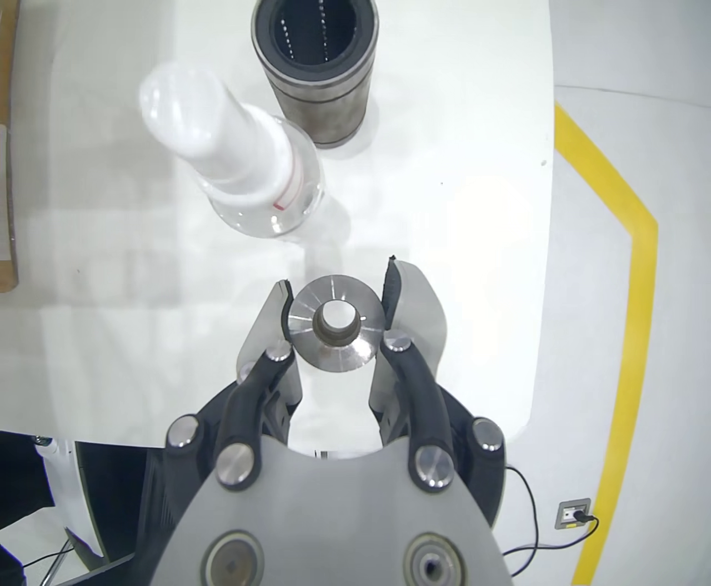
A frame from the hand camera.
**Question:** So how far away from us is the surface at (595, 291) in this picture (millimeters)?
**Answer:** 714

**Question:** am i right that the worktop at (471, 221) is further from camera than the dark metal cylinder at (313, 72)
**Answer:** yes

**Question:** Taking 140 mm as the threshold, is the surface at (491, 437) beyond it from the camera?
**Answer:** no

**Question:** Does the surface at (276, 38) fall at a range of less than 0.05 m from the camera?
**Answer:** no

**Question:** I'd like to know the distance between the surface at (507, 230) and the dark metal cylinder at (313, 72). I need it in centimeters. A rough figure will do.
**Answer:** 15

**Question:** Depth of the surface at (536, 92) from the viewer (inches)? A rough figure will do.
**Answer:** 6

